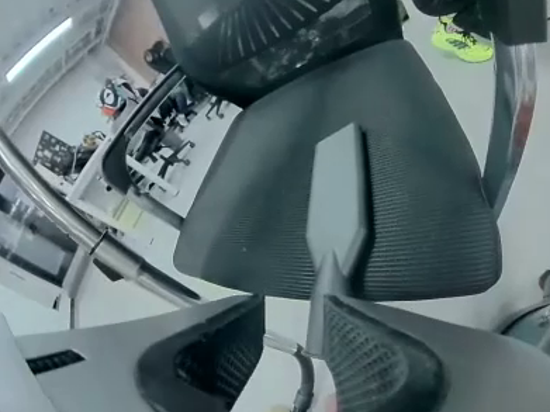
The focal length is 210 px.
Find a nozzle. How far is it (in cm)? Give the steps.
Position in the image: (336, 198)
Edges: (307, 240), (367, 240)
Span in the image = 367 − 307 = 60 px
True span ≈ 5.8 cm
Distance = focal length × true span / span in the image = 210 × 5.8 / 60 = 20.3 cm
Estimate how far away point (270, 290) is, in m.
0.24
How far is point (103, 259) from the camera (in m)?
0.20
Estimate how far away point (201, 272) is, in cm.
32.5
